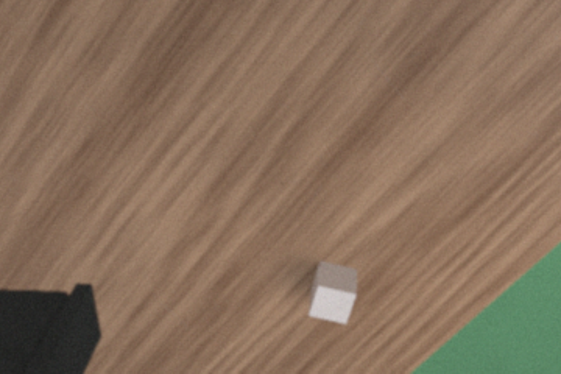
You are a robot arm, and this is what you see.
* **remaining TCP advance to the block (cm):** 24.3
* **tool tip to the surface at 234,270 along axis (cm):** 26.6
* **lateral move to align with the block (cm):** left 1.9
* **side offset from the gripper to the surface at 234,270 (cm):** left 8.1
